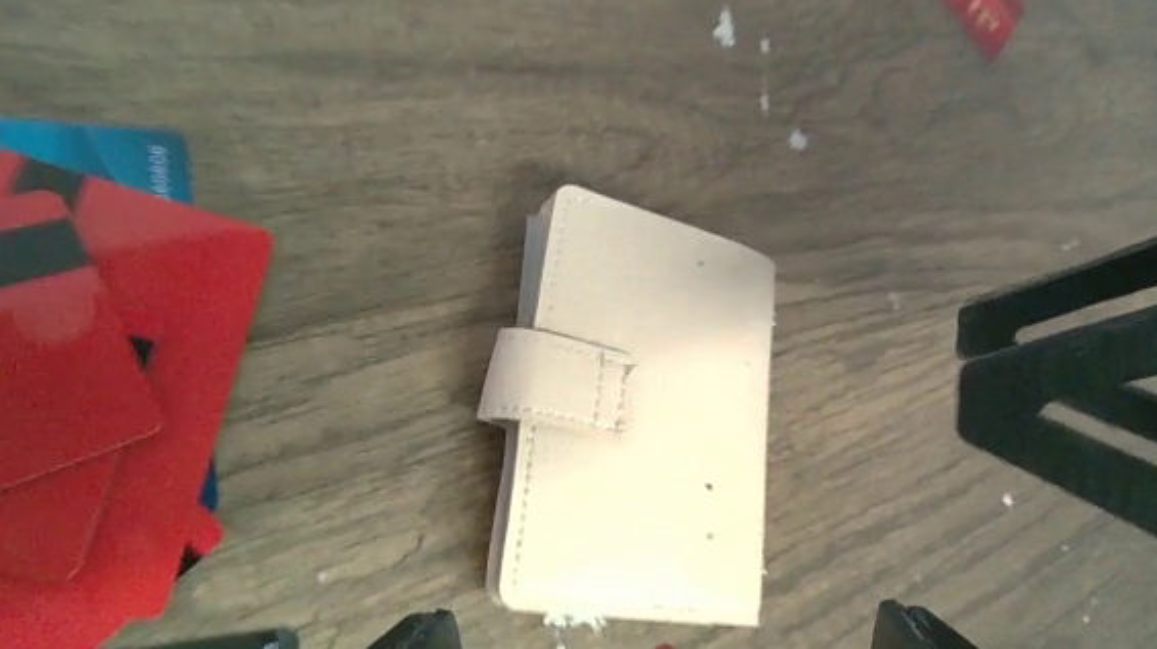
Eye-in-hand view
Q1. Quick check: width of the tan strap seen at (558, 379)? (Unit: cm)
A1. 2.1 cm

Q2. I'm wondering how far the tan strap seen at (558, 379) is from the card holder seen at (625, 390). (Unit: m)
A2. 0.019 m

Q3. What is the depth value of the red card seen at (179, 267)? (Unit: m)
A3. 0.171 m

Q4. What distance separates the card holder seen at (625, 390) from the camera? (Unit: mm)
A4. 199 mm

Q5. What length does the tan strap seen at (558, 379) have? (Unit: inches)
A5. 1.3 in

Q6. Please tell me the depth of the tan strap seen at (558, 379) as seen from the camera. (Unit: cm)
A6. 18.9 cm

